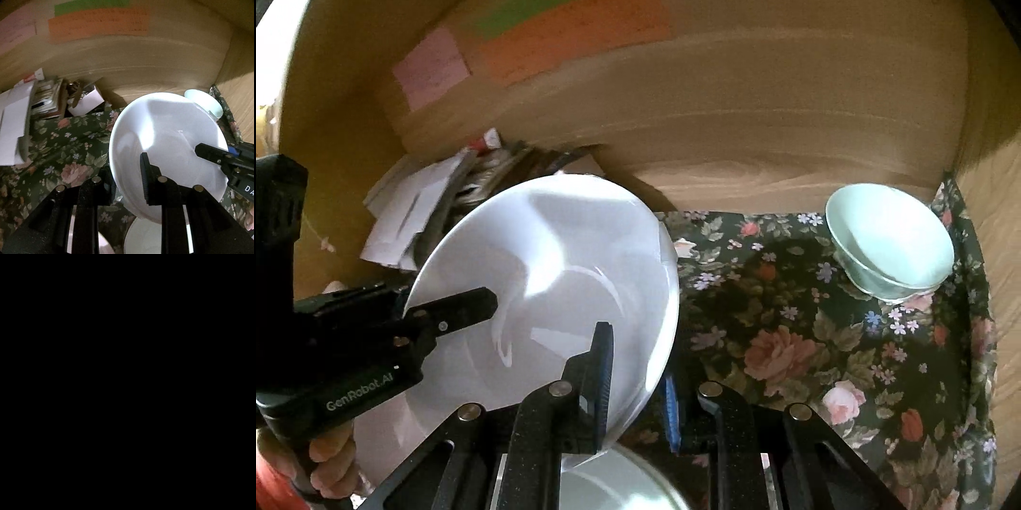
how far away is the small white box at [86, 101] from the camera in this shot
Measure in centimeters.
The range from the camera to the small white box at [86, 101] is 22.1 cm.
the depth at the white plate at [165, 140] in centimeters?
The camera sees the white plate at [165, 140] at a depth of 14.5 cm.
Find the distance between point [127, 77] and the camera. Measure in centimeters.
Looking through the camera, point [127, 77] is about 28.1 cm away.
Point [72, 37] vs point [132, 162]: is the first one nearer the camera?
no
What's farther from the viewpoint: point [55, 94] or point [210, 137]?
Of point [55, 94] and point [210, 137], the more distant from the viewpoint is point [55, 94].
